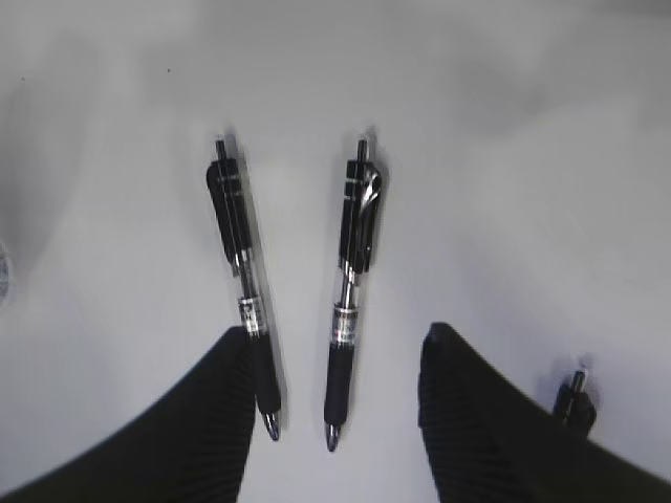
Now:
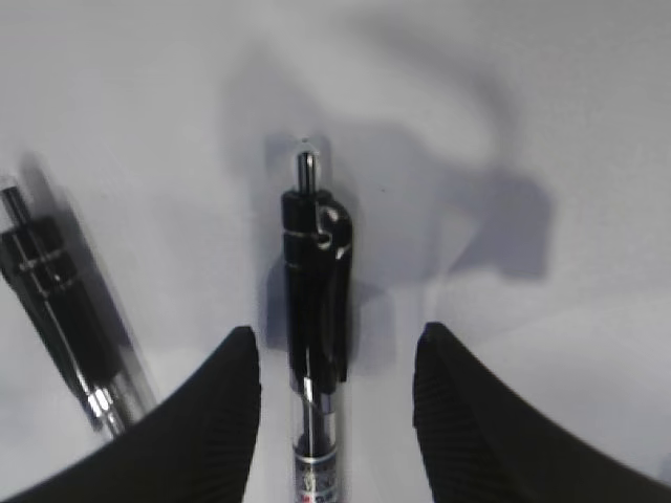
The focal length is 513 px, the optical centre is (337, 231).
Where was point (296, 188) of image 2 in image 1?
[355, 158]
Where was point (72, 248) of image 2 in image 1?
[241, 177]
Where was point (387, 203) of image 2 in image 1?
[402, 173]
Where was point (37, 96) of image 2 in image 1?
[241, 99]
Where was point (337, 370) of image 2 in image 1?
[363, 262]
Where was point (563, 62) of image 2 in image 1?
[500, 109]
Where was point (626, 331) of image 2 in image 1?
[529, 264]
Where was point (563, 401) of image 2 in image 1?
[491, 303]
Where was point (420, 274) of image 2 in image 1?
[416, 214]
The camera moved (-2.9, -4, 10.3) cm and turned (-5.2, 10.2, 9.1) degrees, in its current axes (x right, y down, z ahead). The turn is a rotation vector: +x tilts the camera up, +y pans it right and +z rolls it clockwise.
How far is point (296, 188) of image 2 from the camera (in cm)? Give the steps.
Same point in image 1: (355, 158)
Lens distortion: small
Without the rotation = (355, 158) rotated by (5.2, -10.2, -9.1) degrees = (247, 114)
Disparity in y = 114 - 188 = -74 px
Pixels from centre = 114 - 231 = -117 px
Depth = (focal length * move down - pixels from centre * move ahead) / disparity = (513 * (-4) - (-117) * 10.3) / (-74) = (-2052 - (-1205.1)) / (-74) = -846.9 / (-74) = 11.4 cm
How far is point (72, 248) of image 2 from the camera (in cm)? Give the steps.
Same point in image 1: (241, 177)
Lens distortion: small
Without the rotation = (241, 177) rotated by (5.2, -10.2, -9.1) degrees = (129, 150)
Disparity in y = 150 - 248 = -98 px
Pixels from centre = 150 - 231 = -81 px
Depth = (focal length * move down - pixels from centre * move ahead) / disparity = (513 * (-4) - (-81) * 10.3) / (-98) = (-2052 - (-834.3)) / (-98) = -1217.7 / (-98) = 12.4 cm
